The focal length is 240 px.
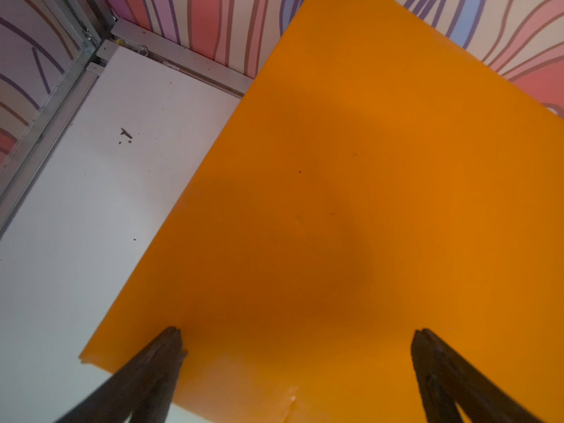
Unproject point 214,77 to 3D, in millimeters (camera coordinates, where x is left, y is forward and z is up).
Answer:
(74, 263, 139)

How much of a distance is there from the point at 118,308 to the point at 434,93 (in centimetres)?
20.1

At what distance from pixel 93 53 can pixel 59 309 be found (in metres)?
0.23

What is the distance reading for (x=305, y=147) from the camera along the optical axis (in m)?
0.12

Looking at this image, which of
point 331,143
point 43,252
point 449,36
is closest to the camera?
point 331,143

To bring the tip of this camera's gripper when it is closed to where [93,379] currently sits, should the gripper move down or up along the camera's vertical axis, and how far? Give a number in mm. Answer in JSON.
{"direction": "down", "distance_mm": 70}

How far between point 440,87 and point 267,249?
14.8 cm

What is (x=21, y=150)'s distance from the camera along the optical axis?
0.796ft

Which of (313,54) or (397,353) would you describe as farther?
(313,54)

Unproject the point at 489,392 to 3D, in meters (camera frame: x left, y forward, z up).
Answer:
(-0.055, 0.061, -0.045)

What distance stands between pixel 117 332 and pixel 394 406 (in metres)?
0.12

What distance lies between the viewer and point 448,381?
0.07 metres

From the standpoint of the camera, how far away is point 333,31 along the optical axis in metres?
0.14

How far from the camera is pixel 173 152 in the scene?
0.752 ft

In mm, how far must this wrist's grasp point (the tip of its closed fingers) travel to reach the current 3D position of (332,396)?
34

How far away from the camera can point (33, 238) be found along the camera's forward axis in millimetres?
199

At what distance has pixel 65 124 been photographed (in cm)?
22.8

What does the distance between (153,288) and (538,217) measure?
22.2cm

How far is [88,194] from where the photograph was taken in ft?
0.69

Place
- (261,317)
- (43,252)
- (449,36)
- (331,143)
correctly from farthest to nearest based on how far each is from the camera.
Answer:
(43,252) → (449,36) → (331,143) → (261,317)

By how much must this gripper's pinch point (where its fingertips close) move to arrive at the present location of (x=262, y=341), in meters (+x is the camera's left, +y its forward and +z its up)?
(0.013, 0.009, -0.004)

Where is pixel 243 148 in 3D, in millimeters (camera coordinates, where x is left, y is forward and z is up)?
(19, 120, 30)

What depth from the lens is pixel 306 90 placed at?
5.18 inches

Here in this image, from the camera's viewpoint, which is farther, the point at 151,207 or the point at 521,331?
the point at 151,207

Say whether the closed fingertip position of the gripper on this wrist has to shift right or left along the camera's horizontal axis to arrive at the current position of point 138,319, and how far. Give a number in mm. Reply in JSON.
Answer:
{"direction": "left", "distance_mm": 62}

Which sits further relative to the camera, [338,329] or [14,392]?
[14,392]
